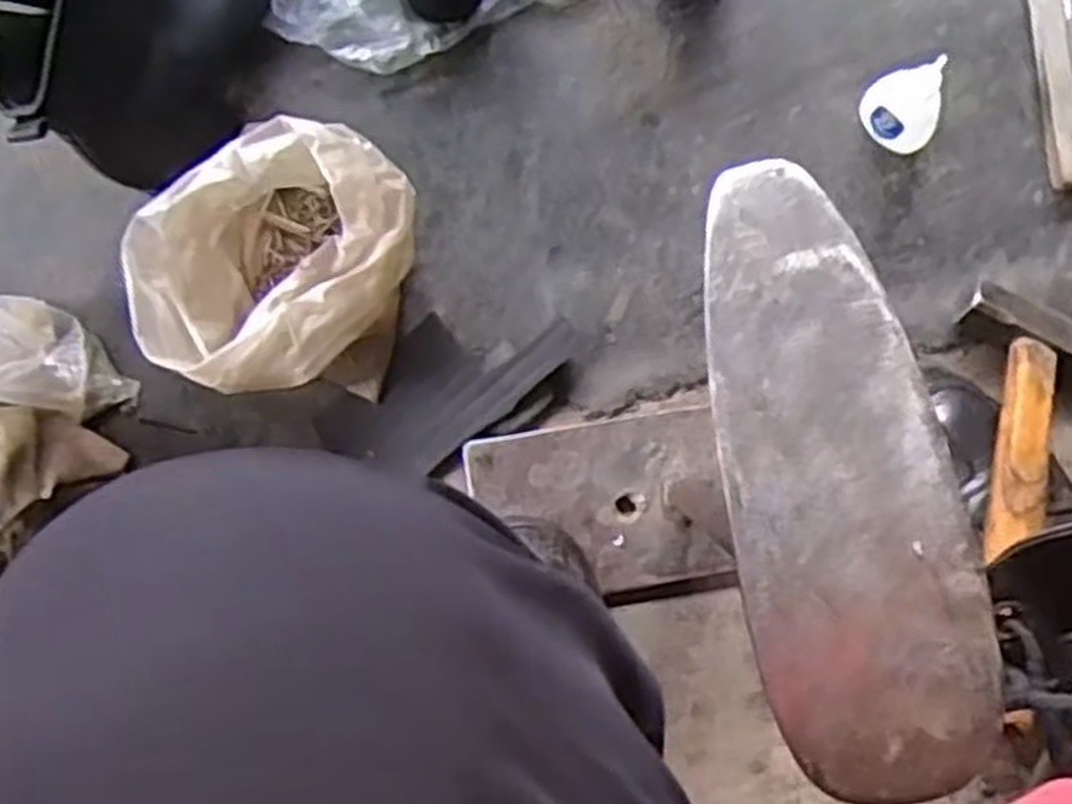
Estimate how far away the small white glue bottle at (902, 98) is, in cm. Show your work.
Edges: (903, 67), (904, 155)
Real size ≈ 4.8 cm
Size in pixels = √((904 - 903)² + (155 - 67)²) = 88 px
Focal length ≈ 1010 px
Depth = focal length · real size / size in pixels = 1010 · 4.8 / 88 = 55.1 cm
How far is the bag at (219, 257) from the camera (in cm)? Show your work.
Edges: (120, 257), (414, 257)
Real size ≈ 15.9 cm
Size in pixels = 414 - 120 = 294 px
Depth = focal length · real size / size in pixels = 1010 · 15.9 / 294 = 54.6 cm
